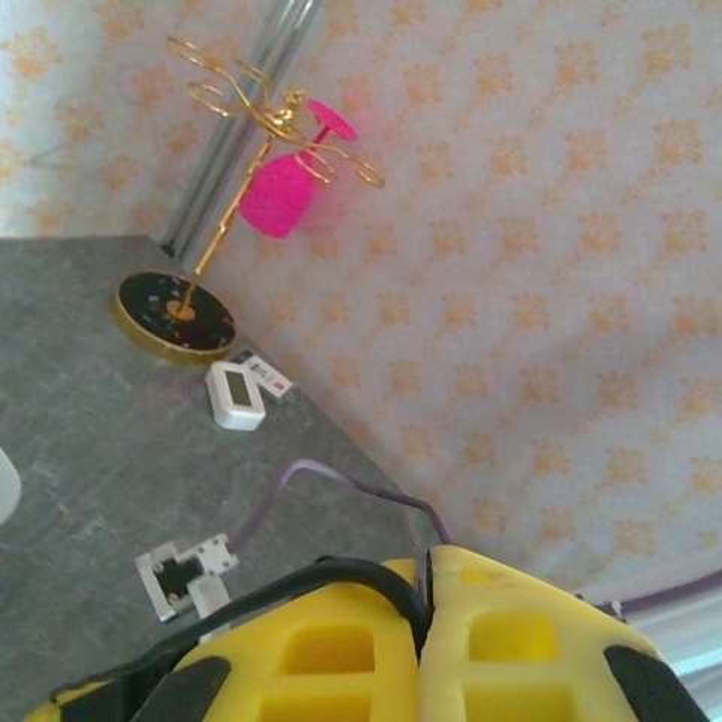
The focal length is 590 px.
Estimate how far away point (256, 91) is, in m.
0.79
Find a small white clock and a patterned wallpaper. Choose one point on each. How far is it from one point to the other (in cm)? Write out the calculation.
Small white clock: at (238, 406), depth: about 68.0 cm
Patterned wallpaper: at (80, 134), depth: about 67.5 cm
Difference across the image: about 36.3 cm
Depth difference = 68.0 - 67.5 = 0.5 cm
Distance = sqrt(difference across the image^2 + depth difference^2) = sqrt(36.3^2 + 0.5^2) = 36.3 cm
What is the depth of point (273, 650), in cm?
6.3
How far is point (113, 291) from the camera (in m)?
0.73
